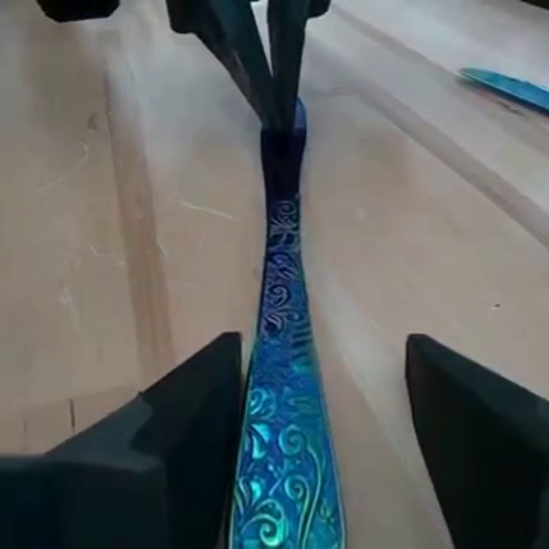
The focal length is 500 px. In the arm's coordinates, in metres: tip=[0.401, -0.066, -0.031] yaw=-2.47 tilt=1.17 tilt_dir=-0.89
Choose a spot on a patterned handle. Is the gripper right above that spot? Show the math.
Patterned handle: pixel (285, 383)
Where the gripper would land: (325, 362)
Error right in the image ≈ -0.009 m
Error up in the image ≈ -0.013 m
Image right, in the arm's axes = (cos(yaw), sin(yaw)) = (cos(-2.47), sin(-2.47)) = (-0.783, -0.622)
Image up, in the arm's axes = (-sin(yaw), cos(yaw)) = (0.622, -0.783)
Move = error right · image right + error up · image up = -0.009 · (-0.783, -0.622) + (-0.013) · (0.622, -0.783) = (-0.001, 0.016) m
Goal = tip + move = (0.401, -0.066) + (-0.001, 0.016) = (0.400, -0.050) m
Distance to move = √((-0.001)² + 0.016²) = 0.016 m
Lined up (within 0.02 m)? 0.016 < 0.02, so yes
